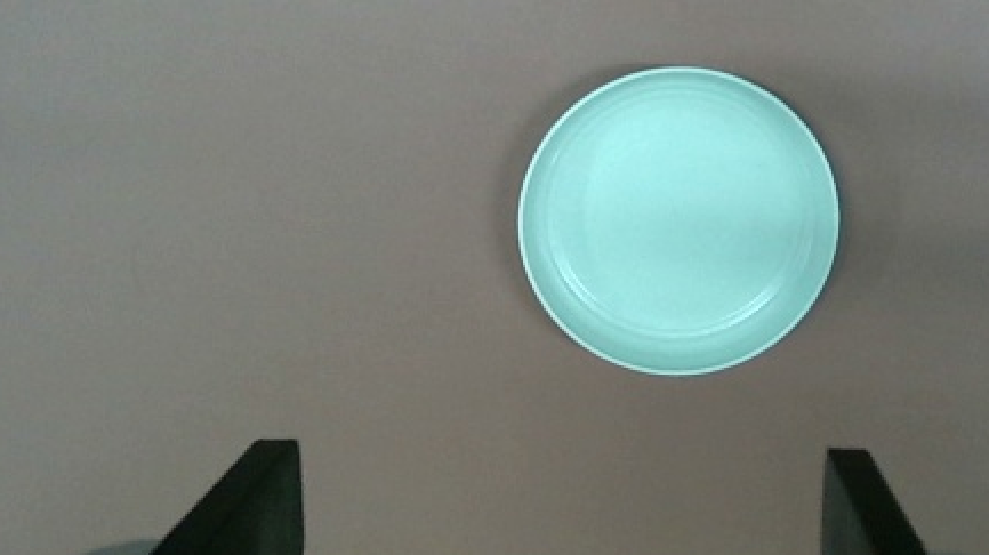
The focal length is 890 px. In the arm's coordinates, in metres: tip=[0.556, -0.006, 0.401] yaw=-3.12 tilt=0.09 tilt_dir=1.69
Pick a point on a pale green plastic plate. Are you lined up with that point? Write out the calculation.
Pale green plastic plate: pixel (677, 208)
Spot straight below the gripper: (599, 140)
Gap right in the picture ≈ 0.049 m
Gap up in the picture ≈ -0.046 m
Picture right, in the arm's axes = (cos(yaw), sin(yaw)) = (cos(-3.12), sin(-3.12)) = (-1.000, -0.022)
Picture up, in the arm's axes = (-sin(yaw), cos(yaw)) = (0.022, -1.000)
Move = gap right × picture right + gap up × picture up = 0.049 × (-1.000, -0.022) + (-0.046) × (0.022, -1.000) = (-0.050, 0.045) m
Target = tip + move = (0.556, -0.006) + (-0.050, 0.045) = (0.506, 0.039) m
Length of the move = √((-0.050)² + 0.045²) = 0.067 m
Lined up (within 0.02 m)? 0.067 ≥ 0.02, so no
